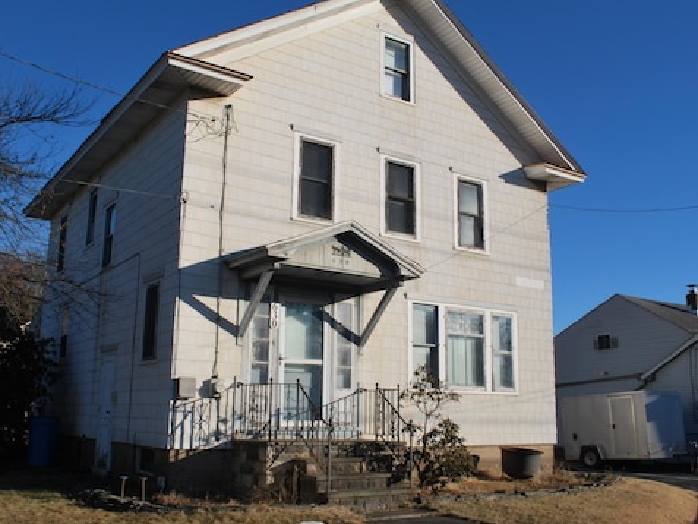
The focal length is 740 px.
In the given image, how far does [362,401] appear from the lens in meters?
13.2

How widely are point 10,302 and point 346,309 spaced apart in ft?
18.5

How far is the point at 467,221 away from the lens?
15697mm

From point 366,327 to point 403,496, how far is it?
353cm

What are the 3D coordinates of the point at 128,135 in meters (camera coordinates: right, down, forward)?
(-4.36, -2.50, 14.65)

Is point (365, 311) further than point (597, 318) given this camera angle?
No

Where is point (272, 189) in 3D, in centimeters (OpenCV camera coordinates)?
(-132, -126, 1291)

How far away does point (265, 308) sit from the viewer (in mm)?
12450

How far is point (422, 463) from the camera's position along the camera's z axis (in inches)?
475

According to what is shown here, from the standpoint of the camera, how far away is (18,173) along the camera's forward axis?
9650 mm

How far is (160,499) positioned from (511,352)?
26.7 ft

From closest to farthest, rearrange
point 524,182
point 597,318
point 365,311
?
point 365,311 → point 524,182 → point 597,318

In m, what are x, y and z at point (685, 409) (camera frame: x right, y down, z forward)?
(12.67, 5.54, 27.98)

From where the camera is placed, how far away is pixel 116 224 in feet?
50.3

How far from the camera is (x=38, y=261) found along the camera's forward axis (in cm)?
1028

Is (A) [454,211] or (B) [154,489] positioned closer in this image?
(B) [154,489]

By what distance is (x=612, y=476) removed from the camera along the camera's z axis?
15884 millimetres

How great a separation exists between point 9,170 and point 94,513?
4544 mm

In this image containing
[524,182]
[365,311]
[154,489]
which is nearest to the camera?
[154,489]

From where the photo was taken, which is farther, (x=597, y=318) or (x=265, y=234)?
(x=597, y=318)

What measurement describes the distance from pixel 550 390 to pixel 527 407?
0.91 meters

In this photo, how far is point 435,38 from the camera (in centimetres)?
1602

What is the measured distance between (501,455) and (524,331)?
271cm
